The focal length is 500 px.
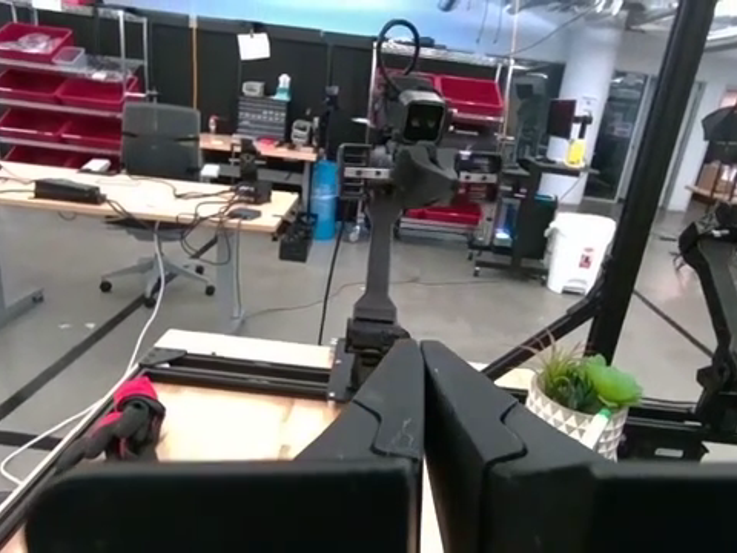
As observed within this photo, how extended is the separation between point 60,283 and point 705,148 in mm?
5932

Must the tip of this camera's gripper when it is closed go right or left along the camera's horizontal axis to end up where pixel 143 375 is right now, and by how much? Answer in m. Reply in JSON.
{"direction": "left", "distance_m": 0.380}

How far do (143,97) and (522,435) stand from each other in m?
5.339

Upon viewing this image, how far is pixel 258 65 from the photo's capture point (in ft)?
15.576

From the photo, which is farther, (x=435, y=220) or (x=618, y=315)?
(x=435, y=220)

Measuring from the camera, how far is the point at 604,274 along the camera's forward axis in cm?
73.7

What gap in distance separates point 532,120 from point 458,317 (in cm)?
221.9

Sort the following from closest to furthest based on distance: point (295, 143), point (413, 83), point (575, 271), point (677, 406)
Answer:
point (413, 83), point (677, 406), point (575, 271), point (295, 143)

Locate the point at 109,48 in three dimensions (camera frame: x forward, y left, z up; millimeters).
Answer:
(4641, 2408, 2123)

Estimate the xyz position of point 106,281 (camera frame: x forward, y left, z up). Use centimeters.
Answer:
(319.5, 167.8, -3.5)

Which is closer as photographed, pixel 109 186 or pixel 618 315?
pixel 618 315

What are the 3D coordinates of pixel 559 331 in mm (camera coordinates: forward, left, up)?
(754, -292, -83)

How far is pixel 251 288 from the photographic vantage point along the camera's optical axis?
11.290 feet

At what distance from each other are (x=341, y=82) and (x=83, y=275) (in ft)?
9.271

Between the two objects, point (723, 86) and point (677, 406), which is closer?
point (677, 406)

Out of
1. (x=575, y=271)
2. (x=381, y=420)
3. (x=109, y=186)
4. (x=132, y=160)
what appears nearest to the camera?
(x=381, y=420)

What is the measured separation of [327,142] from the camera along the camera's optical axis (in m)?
4.754

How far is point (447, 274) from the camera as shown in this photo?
4.135m

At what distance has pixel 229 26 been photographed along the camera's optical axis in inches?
184.43

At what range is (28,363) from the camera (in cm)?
233.6

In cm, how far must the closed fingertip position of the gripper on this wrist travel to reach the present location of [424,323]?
312.9

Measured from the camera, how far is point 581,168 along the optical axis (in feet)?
12.657

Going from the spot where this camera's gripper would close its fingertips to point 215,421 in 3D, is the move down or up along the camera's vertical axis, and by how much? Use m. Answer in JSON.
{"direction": "down", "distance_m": 0.196}

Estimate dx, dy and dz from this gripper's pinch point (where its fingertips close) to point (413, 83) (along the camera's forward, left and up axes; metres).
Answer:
(0.458, -0.040, 0.240)

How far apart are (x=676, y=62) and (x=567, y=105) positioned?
3.589 m

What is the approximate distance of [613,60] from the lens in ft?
15.079

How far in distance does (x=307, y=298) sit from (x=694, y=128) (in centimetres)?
443.2
